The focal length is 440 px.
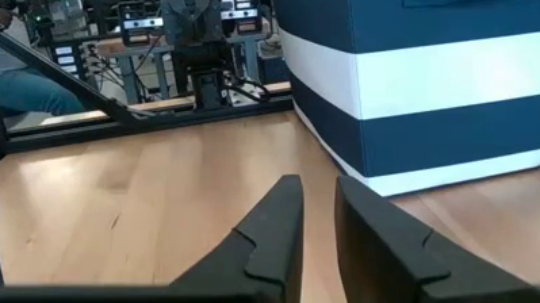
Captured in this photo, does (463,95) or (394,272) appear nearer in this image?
(394,272)

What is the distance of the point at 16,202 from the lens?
1.861 ft

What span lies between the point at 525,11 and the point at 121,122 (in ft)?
2.048

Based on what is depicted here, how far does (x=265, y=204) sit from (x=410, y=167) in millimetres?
393

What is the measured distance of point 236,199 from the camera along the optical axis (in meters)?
0.505

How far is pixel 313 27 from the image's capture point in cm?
46.7

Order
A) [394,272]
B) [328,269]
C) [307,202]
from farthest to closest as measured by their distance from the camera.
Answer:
[307,202], [328,269], [394,272]

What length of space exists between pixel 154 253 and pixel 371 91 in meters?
0.256

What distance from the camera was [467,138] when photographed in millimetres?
447

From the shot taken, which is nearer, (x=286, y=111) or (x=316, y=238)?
(x=316, y=238)

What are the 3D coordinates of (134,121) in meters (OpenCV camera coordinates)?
(-0.235, -0.054, 0.764)

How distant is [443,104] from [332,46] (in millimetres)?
122

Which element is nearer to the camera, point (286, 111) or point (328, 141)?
point (328, 141)

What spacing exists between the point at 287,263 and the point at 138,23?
575mm

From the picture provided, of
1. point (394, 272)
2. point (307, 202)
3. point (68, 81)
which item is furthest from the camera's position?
point (68, 81)

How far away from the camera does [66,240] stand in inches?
18.39

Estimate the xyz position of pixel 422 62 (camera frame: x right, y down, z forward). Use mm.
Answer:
(141, -82, 398)

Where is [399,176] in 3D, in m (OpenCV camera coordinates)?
(0.135, 0.026, 0.456)

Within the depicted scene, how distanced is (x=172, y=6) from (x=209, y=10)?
0.150 feet

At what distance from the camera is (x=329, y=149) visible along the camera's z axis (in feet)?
1.800

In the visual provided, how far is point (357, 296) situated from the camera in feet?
0.286

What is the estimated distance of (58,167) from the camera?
0.659 metres

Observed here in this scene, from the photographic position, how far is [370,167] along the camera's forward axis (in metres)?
0.446
